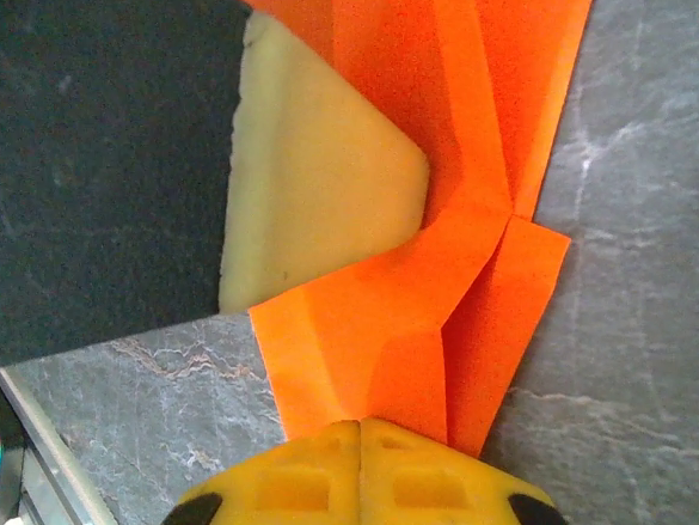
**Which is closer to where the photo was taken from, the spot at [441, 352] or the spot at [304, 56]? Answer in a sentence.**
Of the spot at [441, 352] and the spot at [304, 56], the one in front from the camera's view is the spot at [304, 56].

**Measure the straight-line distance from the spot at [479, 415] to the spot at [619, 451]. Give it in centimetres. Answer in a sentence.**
As the crow flies, the spot at [479, 415] to the spot at [619, 451] is 2.1 cm.

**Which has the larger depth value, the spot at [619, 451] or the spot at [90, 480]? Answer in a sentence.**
Comparing the spot at [90, 480] and the spot at [619, 451], the more distant object is the spot at [90, 480].

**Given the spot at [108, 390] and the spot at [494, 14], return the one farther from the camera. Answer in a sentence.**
Comparing the spot at [108, 390] with the spot at [494, 14], the object at greater depth is the spot at [108, 390].

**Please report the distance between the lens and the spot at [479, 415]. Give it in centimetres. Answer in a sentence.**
Looking through the camera, the spot at [479, 415] is about 7.7 cm away.

